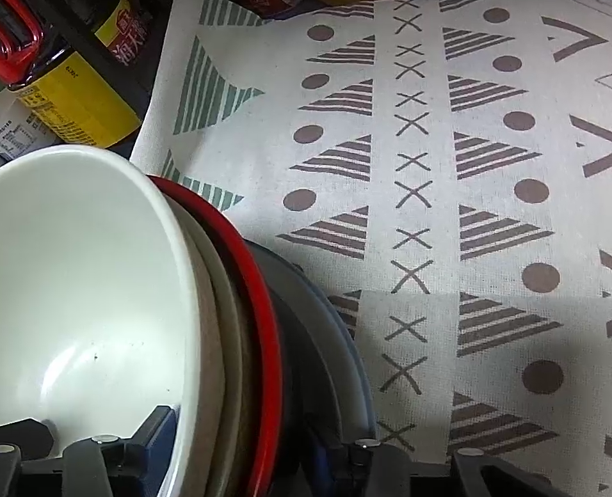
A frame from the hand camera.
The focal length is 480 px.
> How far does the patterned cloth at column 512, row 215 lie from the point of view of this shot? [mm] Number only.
218
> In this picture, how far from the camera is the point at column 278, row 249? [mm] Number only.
248
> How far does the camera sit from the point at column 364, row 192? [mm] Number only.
250
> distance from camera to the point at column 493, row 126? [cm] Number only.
24.4
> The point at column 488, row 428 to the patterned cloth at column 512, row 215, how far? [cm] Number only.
10.1
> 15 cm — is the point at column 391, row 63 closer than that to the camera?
No.
